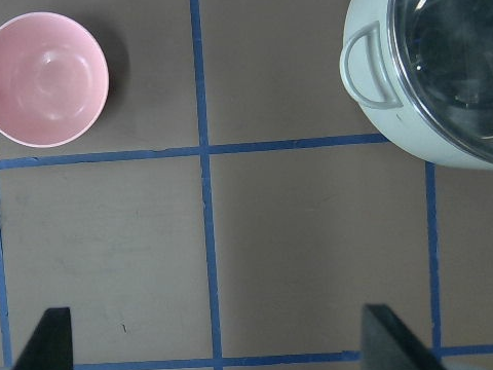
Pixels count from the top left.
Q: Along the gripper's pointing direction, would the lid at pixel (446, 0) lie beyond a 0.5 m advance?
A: No.
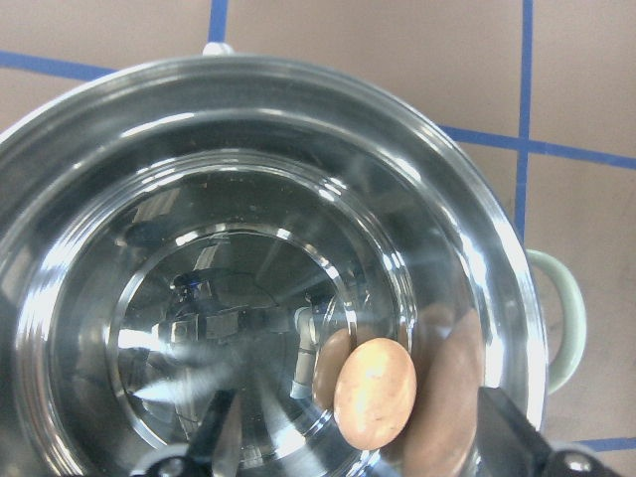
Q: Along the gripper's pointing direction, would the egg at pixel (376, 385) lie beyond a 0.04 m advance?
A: Yes.
